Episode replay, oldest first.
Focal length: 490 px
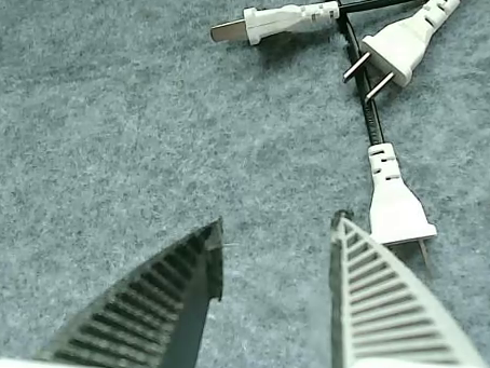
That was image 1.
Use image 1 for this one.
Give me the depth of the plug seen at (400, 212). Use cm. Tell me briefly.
Close to 17.8cm.

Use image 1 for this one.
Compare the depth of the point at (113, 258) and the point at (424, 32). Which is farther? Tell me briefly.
The point at (113, 258), I'd say.

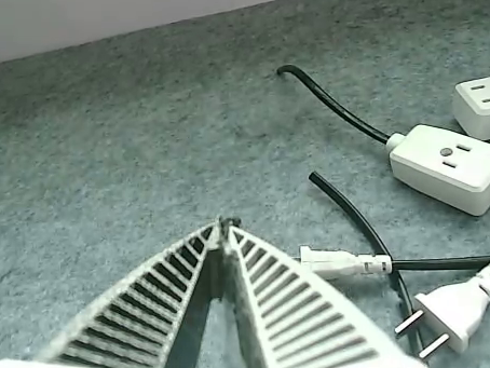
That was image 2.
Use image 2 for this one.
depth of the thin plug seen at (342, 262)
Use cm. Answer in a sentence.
It's roughly 21.2cm from the lens.

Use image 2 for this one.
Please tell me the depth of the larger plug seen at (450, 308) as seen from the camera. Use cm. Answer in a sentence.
The camera is 18.9cm from the larger plug seen at (450, 308).

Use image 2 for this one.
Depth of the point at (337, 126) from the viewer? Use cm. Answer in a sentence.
I'd estimate 29.4cm.

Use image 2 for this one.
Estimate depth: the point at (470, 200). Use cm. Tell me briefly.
Depth: 21.9cm.

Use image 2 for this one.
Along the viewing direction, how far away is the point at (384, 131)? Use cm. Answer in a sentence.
It's 28.0cm away.

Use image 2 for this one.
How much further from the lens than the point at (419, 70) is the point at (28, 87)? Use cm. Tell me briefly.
Something like 14.5cm.

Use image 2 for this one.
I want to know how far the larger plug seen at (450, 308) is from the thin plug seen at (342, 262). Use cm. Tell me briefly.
roughly 4.5cm

